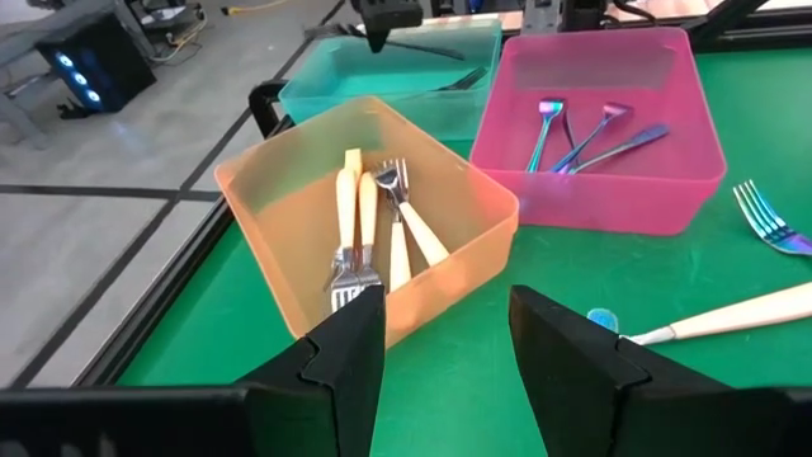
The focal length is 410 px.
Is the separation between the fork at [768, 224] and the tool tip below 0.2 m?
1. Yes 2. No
2
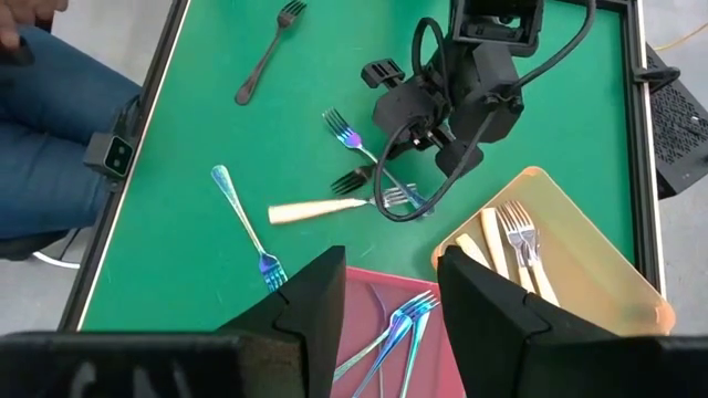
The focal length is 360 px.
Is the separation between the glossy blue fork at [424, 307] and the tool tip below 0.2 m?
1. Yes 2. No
2
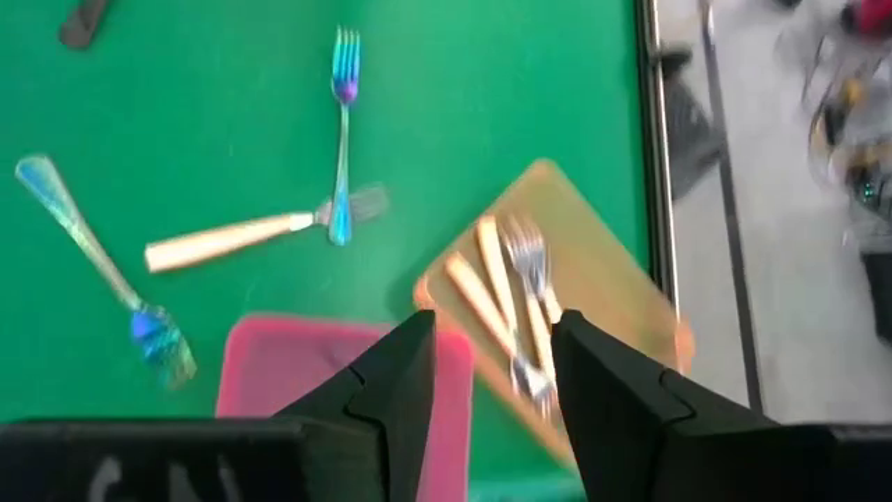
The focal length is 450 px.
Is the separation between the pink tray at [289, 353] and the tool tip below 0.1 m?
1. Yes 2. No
2
